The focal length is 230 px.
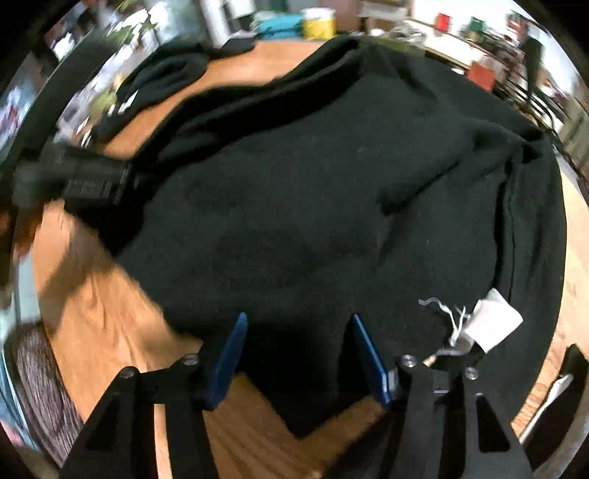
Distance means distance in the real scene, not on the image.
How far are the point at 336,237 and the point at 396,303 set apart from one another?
0.049m

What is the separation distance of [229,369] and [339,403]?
6.1 cm

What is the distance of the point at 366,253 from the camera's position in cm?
12.4

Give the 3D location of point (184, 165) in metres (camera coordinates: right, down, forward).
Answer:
(-0.087, -0.074, 0.157)

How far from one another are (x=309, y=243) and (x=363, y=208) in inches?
1.52

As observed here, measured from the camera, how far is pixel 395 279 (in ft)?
0.377

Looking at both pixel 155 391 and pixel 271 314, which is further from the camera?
pixel 271 314

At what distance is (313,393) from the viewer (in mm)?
102

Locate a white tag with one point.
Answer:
(497,324)

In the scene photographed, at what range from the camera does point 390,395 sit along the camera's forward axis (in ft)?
0.200

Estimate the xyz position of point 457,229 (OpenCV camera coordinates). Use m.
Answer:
(0.106, -0.018, 0.118)

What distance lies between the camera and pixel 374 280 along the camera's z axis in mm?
117

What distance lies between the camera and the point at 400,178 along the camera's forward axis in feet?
0.423

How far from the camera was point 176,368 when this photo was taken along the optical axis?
66 mm

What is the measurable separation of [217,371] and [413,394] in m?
0.066

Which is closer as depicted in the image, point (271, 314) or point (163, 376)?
point (163, 376)

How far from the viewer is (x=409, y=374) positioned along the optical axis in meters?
0.064
